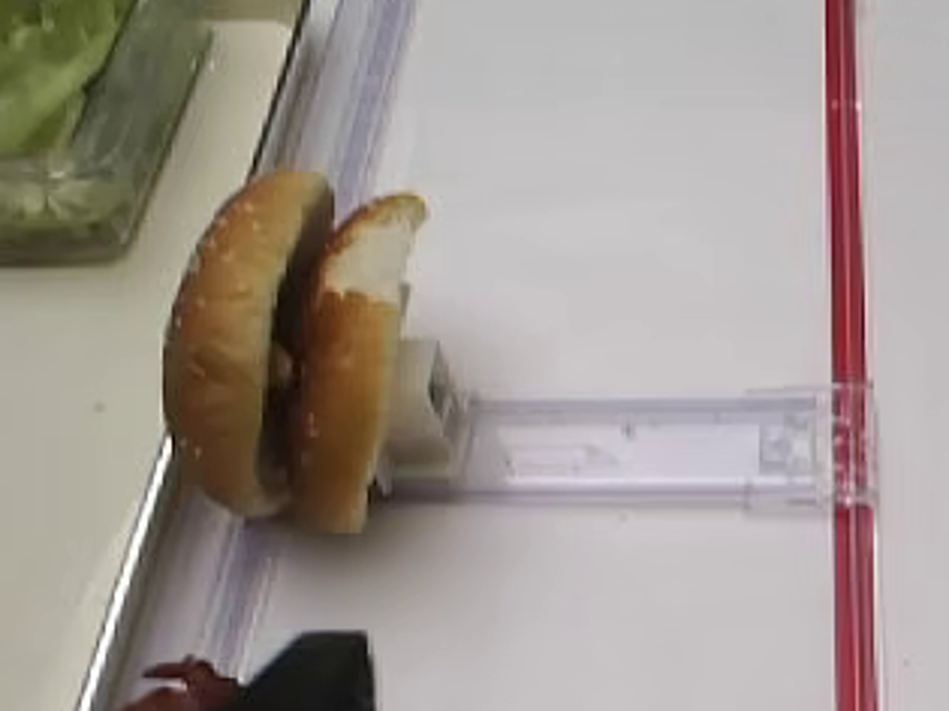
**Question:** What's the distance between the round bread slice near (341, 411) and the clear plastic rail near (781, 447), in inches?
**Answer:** It's about 4.9 inches.

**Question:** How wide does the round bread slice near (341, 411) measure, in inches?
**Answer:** Probably around 0.9 inches.

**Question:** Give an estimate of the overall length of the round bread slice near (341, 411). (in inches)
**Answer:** Approximately 3.3 inches.

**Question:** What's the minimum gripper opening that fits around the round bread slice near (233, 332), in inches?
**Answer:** Close to 1.1 inches.

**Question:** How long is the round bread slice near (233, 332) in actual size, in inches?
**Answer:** I make the round bread slice near (233, 332) about 3.2 inches.

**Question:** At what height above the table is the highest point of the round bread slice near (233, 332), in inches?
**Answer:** Its top is 3.5 inches up.

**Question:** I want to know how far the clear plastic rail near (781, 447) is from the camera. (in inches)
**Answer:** Roughly 16.2 inches.

